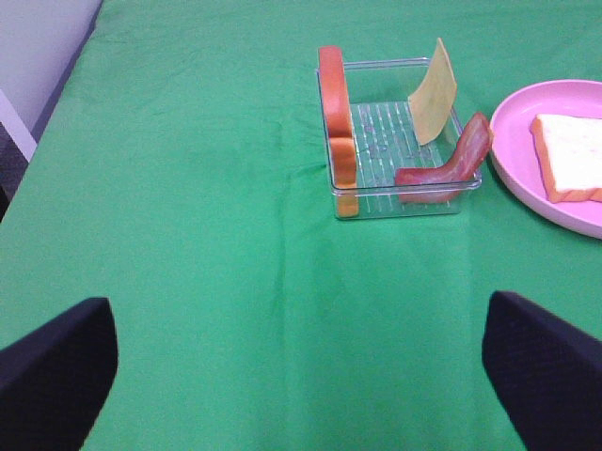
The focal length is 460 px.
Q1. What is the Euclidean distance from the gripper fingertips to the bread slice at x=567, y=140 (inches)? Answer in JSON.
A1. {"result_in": 17.3}

